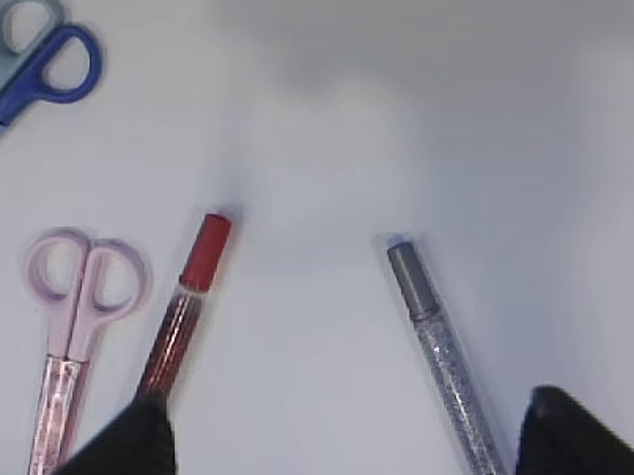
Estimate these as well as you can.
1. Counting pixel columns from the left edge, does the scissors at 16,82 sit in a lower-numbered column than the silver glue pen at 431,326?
yes
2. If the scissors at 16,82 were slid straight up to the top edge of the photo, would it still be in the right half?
no
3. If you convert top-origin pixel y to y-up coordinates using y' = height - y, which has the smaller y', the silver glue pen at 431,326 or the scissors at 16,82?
the silver glue pen
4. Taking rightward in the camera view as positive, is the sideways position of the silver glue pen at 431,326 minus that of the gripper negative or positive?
positive
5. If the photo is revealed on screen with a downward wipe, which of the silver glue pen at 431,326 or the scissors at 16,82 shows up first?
the scissors
